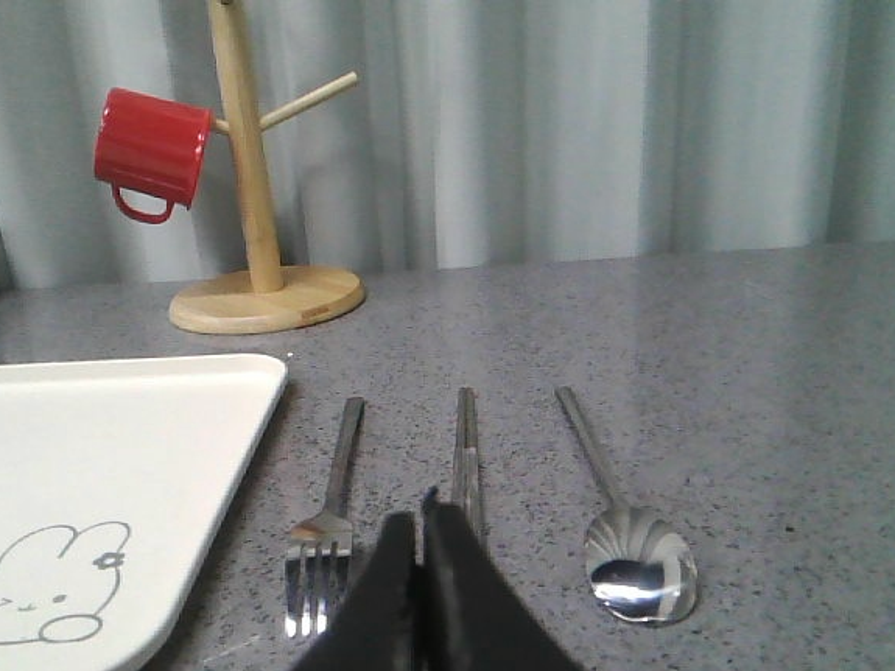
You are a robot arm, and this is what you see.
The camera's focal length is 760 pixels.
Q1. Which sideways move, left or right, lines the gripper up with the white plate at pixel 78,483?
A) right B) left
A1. B)

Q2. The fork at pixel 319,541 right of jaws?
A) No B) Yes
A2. A)

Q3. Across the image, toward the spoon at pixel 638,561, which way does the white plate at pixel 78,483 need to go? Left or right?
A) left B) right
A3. B)

